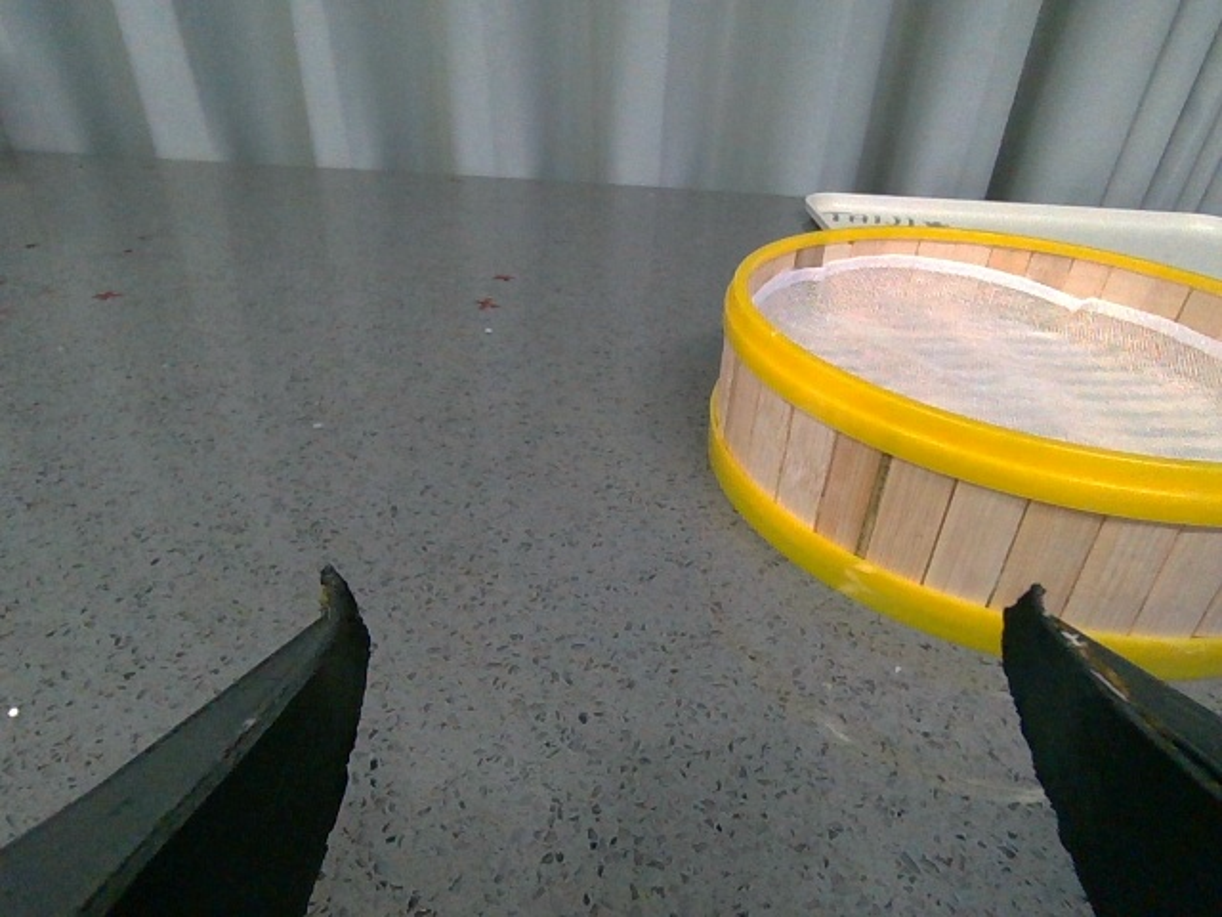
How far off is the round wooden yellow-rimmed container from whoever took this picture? About 21.0cm.
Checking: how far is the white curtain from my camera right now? It's 65.6cm away.
